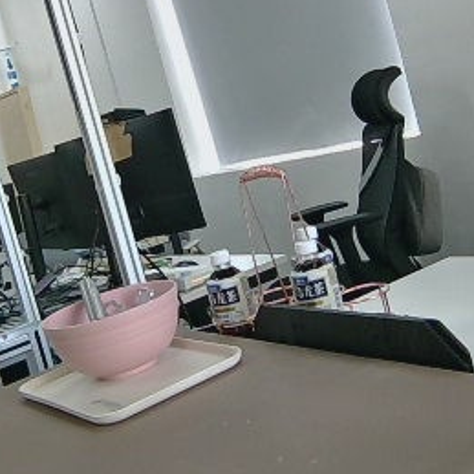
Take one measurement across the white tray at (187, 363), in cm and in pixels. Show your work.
True size ~ 25.8 cm
Edges: (47, 404), (240, 356)
Size in the image = sqrt((240 - 47)**2 + (404 - 356)**2) = 199 px
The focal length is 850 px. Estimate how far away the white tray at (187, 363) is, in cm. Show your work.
Depth = focal length * true size / size in the image = 850 * 25.8 / 199 = 110.2 cm
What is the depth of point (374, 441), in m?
0.744
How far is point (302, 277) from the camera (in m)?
1.157
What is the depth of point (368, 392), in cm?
86.2
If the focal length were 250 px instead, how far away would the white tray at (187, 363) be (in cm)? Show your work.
Depth = focal length * true size / size in the image = 250 * 25.8 / 199 = 32.4 cm
